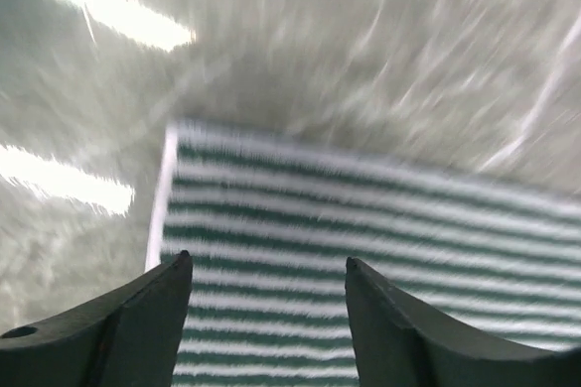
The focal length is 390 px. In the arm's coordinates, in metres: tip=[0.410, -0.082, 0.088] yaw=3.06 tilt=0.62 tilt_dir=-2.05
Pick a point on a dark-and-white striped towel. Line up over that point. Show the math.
Dark-and-white striped towel: pixel (269, 211)
Where the gripper would land: (238, 209)
Offset right in the picture ≈ 0.018 m
Offset up in the picture ≈ -0.003 m
Picture right, in the arm's axes = (cos(yaw), sin(yaw)) = (cos(3.06), sin(3.06)) = (-0.997, 0.082)
Picture up, in the arm's axes = (-sin(yaw), cos(yaw)) = (-0.082, -0.997)
Move = offset right * picture right + offset up * picture up = 0.018 * (-0.997, 0.082) + (-0.003) * (-0.082, -0.997) = (-0.018, 0.004) m
New position = tip + move = (0.410, -0.082) + (-0.018, 0.004) = (0.392, -0.078) m
Distance to move = sqrt((-0.018)^2 + 0.004^2) = 0.018 m
Already lined up (within 0.02 m)? 0.018 < 0.02, so yes
